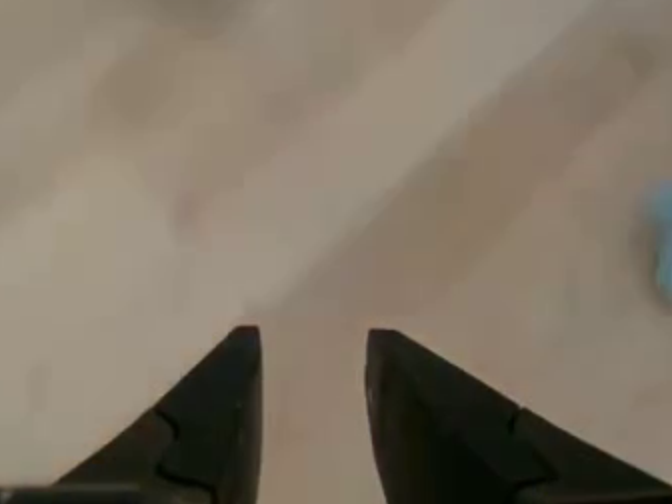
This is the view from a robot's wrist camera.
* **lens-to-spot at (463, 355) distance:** 0.288 m.
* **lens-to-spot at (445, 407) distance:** 0.079 m.
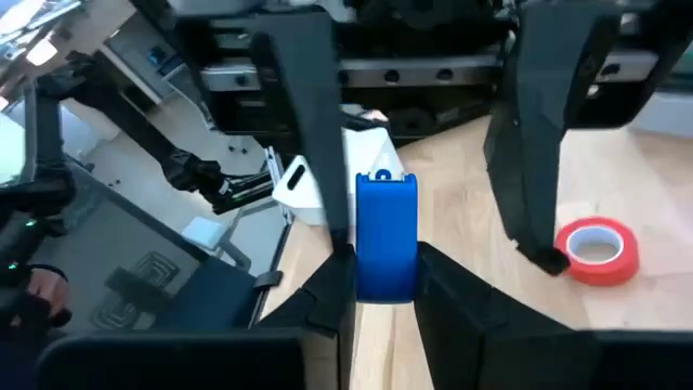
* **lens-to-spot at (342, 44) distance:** 0.134 m.
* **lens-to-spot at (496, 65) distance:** 0.129 m.
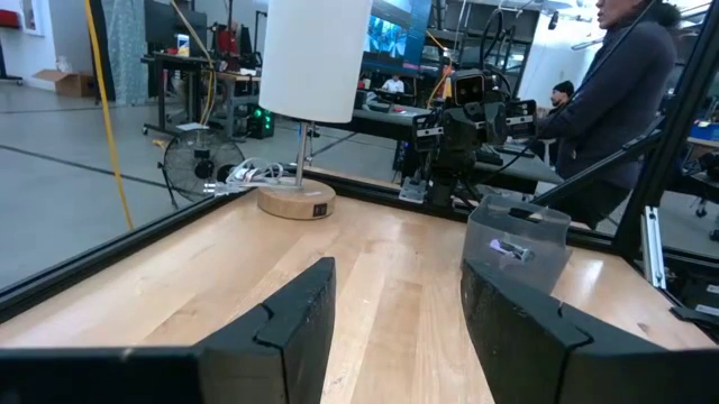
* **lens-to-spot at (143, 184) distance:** 2.870 m.
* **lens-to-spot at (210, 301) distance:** 0.378 m.
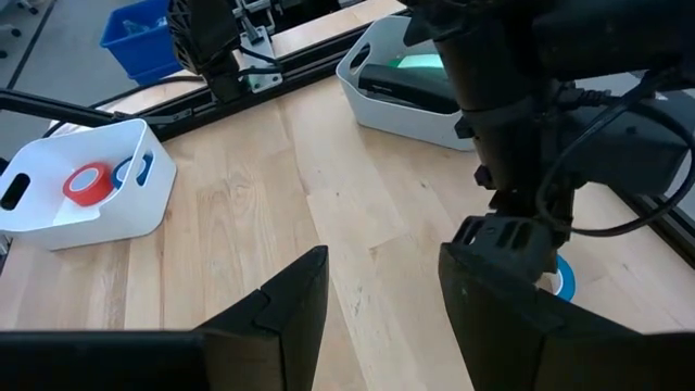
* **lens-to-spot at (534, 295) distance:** 0.070 m.
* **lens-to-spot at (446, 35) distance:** 0.189 m.
